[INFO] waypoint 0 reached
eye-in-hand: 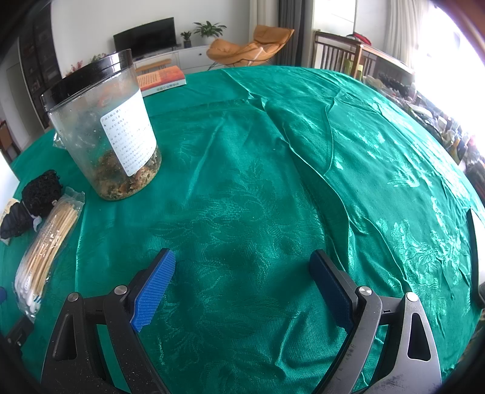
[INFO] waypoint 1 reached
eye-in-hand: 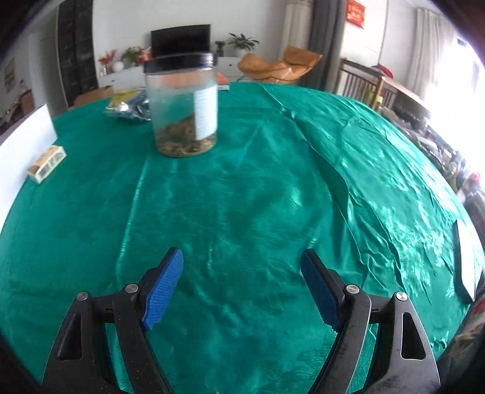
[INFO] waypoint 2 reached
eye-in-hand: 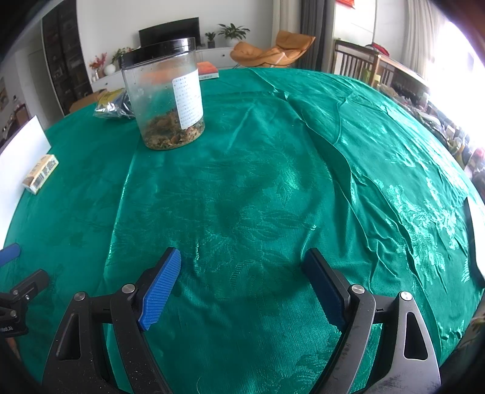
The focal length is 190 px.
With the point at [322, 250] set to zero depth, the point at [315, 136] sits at 8.3cm.
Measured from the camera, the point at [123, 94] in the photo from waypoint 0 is 9.9cm away.
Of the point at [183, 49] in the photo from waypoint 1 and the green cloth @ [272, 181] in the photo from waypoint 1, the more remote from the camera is the point at [183, 49] in the photo from waypoint 1.
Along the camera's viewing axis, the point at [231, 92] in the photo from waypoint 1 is 40.3cm out.
